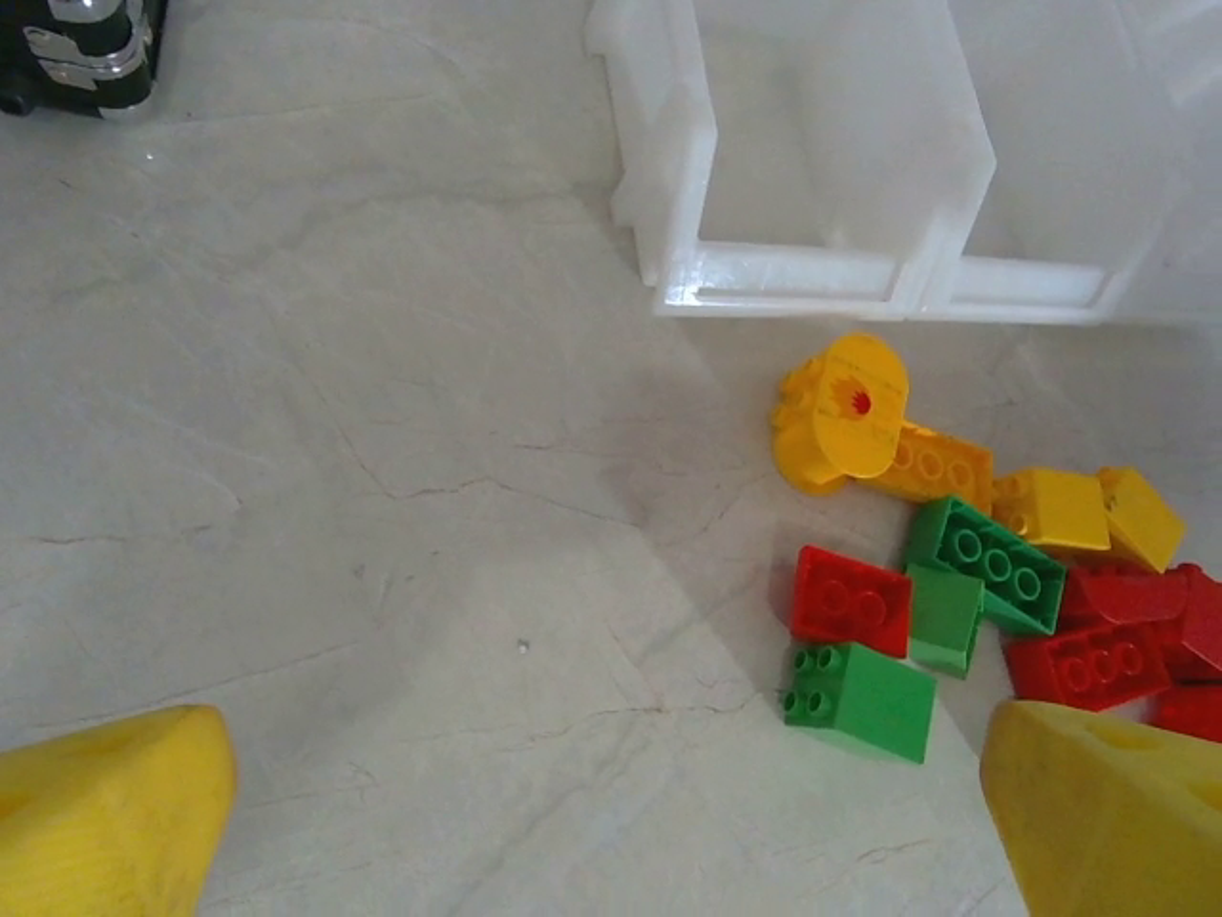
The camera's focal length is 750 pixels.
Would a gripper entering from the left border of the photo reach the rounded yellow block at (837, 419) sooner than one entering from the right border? no
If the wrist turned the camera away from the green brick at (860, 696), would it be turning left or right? left
